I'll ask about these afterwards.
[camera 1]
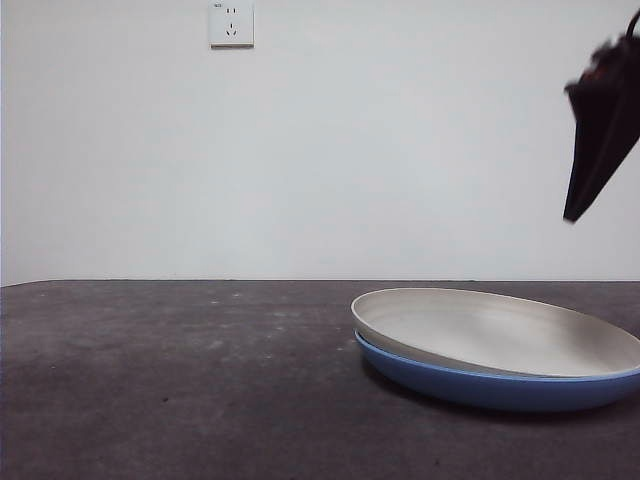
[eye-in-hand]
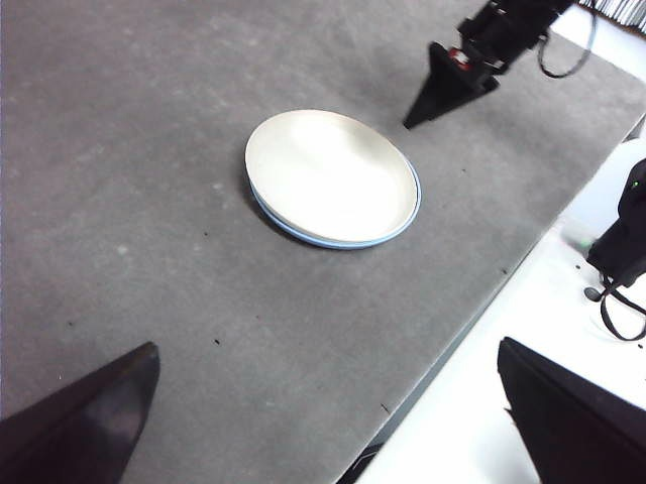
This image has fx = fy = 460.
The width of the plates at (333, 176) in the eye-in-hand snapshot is 20.5 cm.
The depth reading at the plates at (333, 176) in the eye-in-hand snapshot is 55.2 cm.
